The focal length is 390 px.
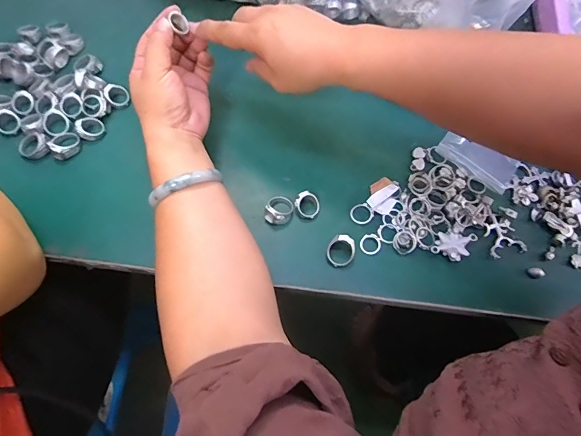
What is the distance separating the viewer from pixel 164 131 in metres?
0.341

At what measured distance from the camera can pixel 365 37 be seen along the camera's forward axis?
30.7cm

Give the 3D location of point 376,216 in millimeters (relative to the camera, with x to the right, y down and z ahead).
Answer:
(85, -2, 385)

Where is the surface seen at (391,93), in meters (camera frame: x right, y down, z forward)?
(0.081, -0.099, 0.310)

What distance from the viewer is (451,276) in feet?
1.193

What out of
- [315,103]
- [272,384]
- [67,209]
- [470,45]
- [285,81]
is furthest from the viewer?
[315,103]

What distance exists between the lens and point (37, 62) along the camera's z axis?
435mm

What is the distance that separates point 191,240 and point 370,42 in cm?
20.8

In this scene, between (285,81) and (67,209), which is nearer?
(285,81)

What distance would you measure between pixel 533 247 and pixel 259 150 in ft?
0.952

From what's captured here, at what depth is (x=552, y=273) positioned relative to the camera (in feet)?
1.193

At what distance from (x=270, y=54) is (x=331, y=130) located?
0.124 meters

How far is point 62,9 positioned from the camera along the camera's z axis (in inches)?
19.59

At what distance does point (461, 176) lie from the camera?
1.319ft

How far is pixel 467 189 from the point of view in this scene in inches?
15.69

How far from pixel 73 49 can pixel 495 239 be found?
1.662 feet

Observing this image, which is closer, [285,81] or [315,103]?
[285,81]

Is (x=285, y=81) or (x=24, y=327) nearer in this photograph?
(x=285, y=81)

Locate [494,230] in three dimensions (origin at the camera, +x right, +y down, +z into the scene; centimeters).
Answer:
(20.1, 1.3, 38.2)

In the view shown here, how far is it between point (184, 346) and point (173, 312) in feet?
0.084

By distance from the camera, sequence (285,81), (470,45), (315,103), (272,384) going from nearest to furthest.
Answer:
(272,384), (470,45), (285,81), (315,103)

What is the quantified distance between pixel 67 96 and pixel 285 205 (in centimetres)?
26.6

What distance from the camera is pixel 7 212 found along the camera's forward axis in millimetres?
326
